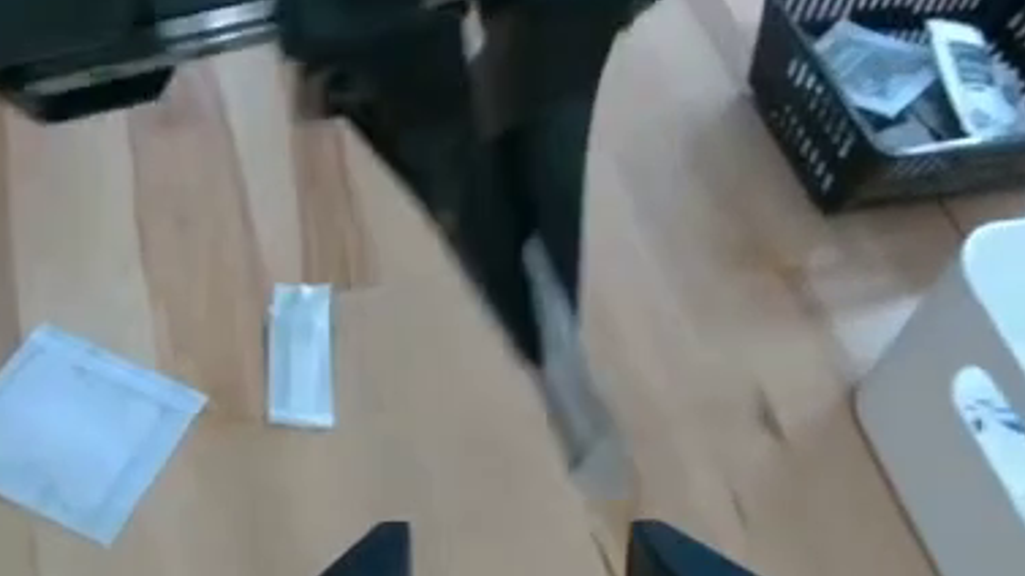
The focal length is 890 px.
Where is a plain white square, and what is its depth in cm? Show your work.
Pixel: (63, 438)
Edges: (30, 510), (103, 352)
Apparent span = √((103 - 30)² + (510 - 352)²) = 174 px
Actual span ≈ 5.9 cm
Depth = focal length · actual span / apparent span = 890 · 5.9 / 174 = 30.2 cm
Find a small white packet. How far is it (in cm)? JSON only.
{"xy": [300, 316], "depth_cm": 32.4}
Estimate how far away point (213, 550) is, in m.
0.277
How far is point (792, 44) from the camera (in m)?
0.376
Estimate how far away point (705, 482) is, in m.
0.316
